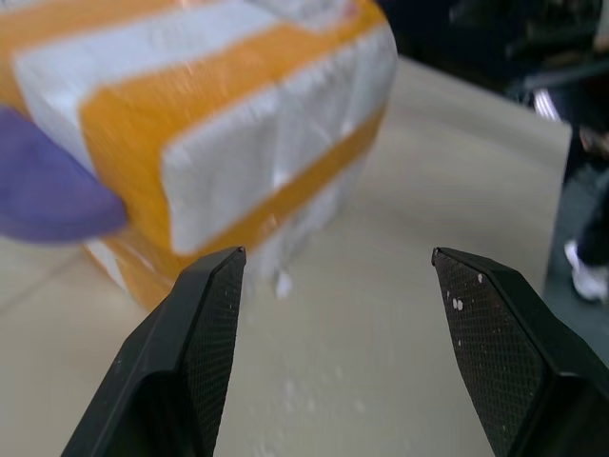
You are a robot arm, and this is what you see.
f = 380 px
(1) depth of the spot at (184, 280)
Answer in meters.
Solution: I'd say 0.076 meters.
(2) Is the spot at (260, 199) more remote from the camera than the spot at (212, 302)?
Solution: Yes
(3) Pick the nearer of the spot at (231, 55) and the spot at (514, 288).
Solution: The spot at (514, 288) is closest.
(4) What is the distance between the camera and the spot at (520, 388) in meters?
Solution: That's 0.063 meters.
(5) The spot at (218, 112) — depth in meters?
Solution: It's about 0.181 meters away.
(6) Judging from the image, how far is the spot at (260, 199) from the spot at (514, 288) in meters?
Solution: roughly 0.195 meters
